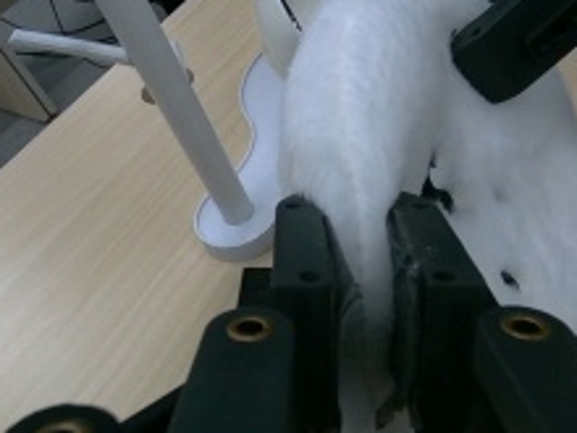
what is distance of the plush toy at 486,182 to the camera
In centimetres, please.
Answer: 15.3 centimetres.
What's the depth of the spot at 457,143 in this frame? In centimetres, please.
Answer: Roughly 14.9 centimetres.
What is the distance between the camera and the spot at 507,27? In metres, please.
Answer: Depth: 0.133 metres.
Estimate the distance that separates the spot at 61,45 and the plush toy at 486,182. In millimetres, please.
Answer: approx 197 millimetres
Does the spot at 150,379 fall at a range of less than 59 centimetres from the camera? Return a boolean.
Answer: true
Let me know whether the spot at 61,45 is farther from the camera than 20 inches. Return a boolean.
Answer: false
